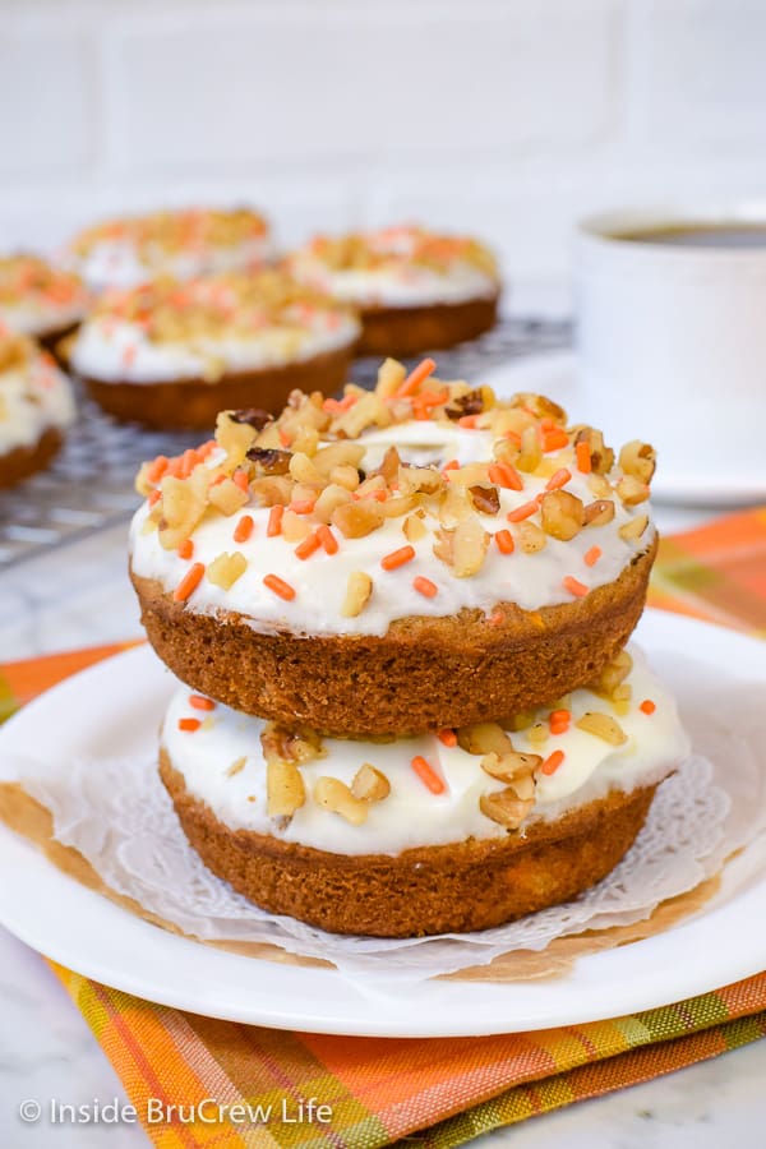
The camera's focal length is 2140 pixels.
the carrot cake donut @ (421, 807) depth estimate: 32 cm
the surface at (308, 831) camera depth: 32 cm
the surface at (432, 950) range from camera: 32 cm
